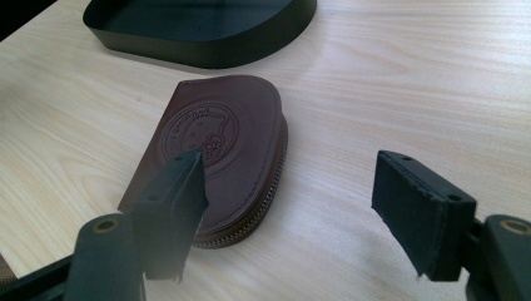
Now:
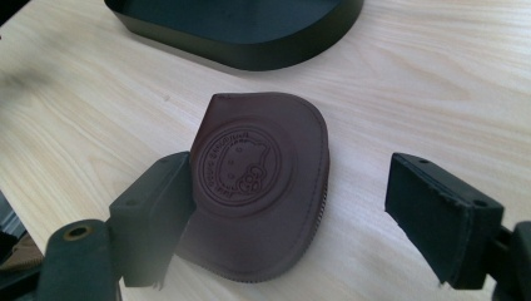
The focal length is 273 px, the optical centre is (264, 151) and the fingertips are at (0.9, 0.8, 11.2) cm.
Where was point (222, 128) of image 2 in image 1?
[184, 107]
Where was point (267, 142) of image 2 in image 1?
[226, 114]
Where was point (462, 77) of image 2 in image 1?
[401, 56]
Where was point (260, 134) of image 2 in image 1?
[220, 108]
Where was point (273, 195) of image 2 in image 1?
[230, 157]
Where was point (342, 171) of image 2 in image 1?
[300, 141]
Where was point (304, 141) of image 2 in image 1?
[260, 109]
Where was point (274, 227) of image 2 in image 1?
[231, 184]
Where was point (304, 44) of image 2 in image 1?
[264, 39]
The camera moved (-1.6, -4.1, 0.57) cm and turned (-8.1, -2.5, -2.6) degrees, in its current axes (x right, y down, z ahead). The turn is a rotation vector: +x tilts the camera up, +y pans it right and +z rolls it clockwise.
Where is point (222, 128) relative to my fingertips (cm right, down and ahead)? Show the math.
Same point in image 1: (184, 107)
Lens distortion: small
With the camera's turn undone = (184, 107) rotated by (8.1, 2.5, 2.6) degrees = (197, 64)
Shift in y = 64 - 128 = -64 px
Pixels from centre = 64 - 151 = -87 px
Depth = (focal length * move down - pixels from centre * move ahead) / shift = (273 * (-4.1) - (-87) * 0.57) / (-64) = (-1119.3 - (-49.59)) / (-64) = -1069.71 / (-64) = 16.7 cm
Right of the camera = (x - centre x) * depth / focal length = (222 - 264) * 16.7 / 273 = -2.6 cm
Down from the camera = (y - centre y) * depth / focal length = (128 - 151) * 16.7 / 273 = -1.4 cm
Offset = (right, down, depth) - fingertips = (-2.6, -1.4, 16.7) - (0.9, 0.8, 11.2) = (-3.5, -2.2, 5.5) cm
Between the fingers? no
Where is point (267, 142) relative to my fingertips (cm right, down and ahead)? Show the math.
Same point in image 1: (226, 114)
Lens distortion: small
With the camera's turn undone = (226, 114) rotated by (8.1, 2.5, 2.6) degrees = (240, 72)
Shift in y = 72 - 142 = -70 px
Pixels from centre = 72 - 151 = -79 px
Depth = (focal length * move down - pixels from centre * move ahead) / shift = (273 * (-4.1) - (-79) * 0.57) / (-70) = (-1119.3 - (-45.03)) / (-70) = -1074.27 / (-70) = 15.3 cm
Right of the camera = (x - centre x) * depth / focal length = (267 - 264) * 15.3 / 273 = 0.2 cm
Down from the camera = (y - centre y) * depth / focal length = (142 - 151) * 15.3 / 273 = -0.5 cm
Offset = (right, down, depth) - fingertips = (0.2, -0.5, 15.3) - (0.9, 0.8, 11.2) = (-0.7, -1.3, 4.1) cm
Between the fingers? no
